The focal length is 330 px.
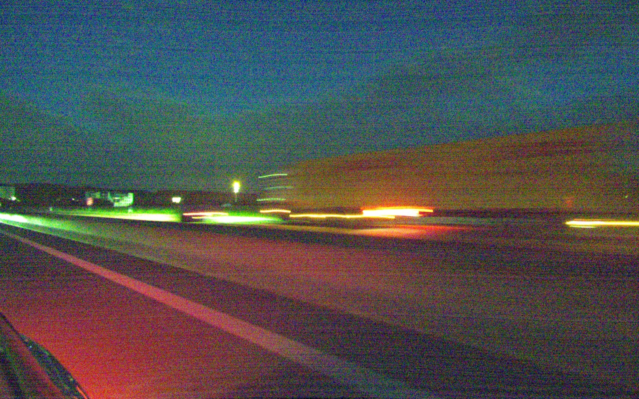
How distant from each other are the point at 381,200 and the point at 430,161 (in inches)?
123

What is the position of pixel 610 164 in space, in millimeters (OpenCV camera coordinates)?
(10018, -1130, 11245)

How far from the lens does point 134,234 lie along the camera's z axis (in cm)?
946

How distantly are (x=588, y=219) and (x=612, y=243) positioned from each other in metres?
0.99

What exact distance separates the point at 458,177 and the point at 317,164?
7847mm

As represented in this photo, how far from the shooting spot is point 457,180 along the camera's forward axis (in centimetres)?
1695

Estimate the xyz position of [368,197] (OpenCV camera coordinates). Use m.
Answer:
(2.89, -0.08, 17.63)

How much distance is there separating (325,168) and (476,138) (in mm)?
8327

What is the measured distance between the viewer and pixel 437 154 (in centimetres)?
1518

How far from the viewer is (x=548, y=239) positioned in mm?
12943

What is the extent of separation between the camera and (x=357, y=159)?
711 inches

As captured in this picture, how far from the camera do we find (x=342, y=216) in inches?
742

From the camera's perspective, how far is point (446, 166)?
52.3 feet

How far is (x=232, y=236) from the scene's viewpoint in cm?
985

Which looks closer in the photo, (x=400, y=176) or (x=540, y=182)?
(x=540, y=182)

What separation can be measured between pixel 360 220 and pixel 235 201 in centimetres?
4400

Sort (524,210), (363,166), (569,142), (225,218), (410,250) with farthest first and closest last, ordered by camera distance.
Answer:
(225,218) > (363,166) > (524,210) > (569,142) > (410,250)

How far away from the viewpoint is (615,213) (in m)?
11.5

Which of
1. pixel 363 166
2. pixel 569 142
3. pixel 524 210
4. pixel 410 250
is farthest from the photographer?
pixel 363 166

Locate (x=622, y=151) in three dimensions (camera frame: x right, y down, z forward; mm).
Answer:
(10242, -1517, 11039)

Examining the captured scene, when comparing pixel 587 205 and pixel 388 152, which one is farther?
pixel 388 152

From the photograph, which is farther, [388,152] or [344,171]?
[344,171]

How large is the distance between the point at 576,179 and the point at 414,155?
6290 millimetres
